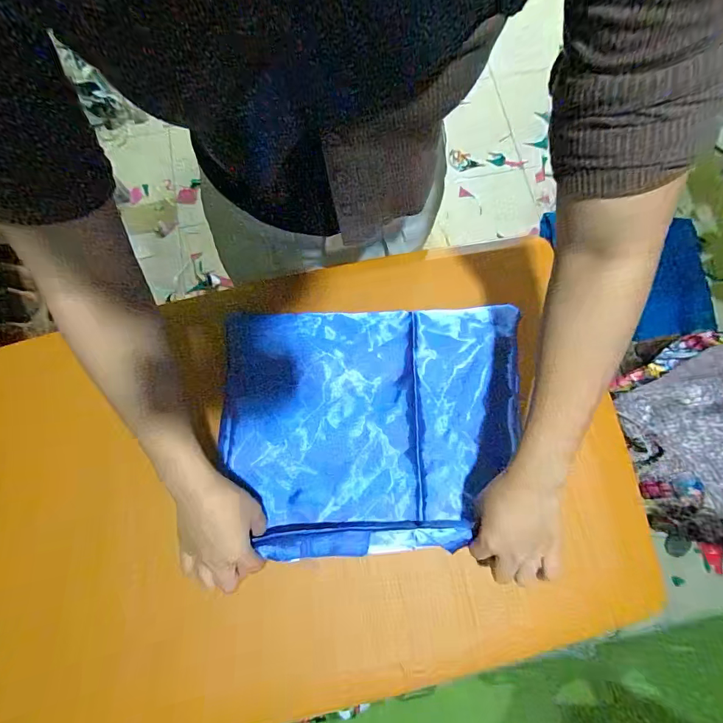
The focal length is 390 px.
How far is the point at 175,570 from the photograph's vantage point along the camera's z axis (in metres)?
0.762

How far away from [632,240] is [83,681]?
34.21 inches

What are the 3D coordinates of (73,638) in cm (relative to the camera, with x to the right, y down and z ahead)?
(-42.8, 41.2, 58.4)

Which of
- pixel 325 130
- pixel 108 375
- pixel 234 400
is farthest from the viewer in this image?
pixel 234 400

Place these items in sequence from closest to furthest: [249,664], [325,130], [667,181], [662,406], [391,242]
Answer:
[667,181] < [325,130] < [391,242] < [662,406] < [249,664]

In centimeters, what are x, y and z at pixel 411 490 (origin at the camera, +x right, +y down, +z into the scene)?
(5.7, 14.6, 44.6)

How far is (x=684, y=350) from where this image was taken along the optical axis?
0.653 m

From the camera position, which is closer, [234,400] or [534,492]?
[534,492]

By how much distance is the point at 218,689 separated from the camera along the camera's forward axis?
28.69 inches

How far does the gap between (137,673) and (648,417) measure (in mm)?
918

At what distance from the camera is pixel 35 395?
0.632m

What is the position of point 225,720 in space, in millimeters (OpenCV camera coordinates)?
(-243, 640, 701)

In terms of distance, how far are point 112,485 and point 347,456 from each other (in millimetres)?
526

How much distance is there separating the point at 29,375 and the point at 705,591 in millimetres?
1634

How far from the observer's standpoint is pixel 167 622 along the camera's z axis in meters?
0.715

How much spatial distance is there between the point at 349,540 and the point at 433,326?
25.5cm

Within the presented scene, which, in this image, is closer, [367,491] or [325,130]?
[325,130]

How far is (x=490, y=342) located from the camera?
458mm

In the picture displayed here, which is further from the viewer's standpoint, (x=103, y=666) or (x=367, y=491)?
(x=103, y=666)

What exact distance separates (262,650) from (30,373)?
684 millimetres

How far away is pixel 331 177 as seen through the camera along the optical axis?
0.381m

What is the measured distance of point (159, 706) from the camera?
653 millimetres

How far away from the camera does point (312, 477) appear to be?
1.506 feet
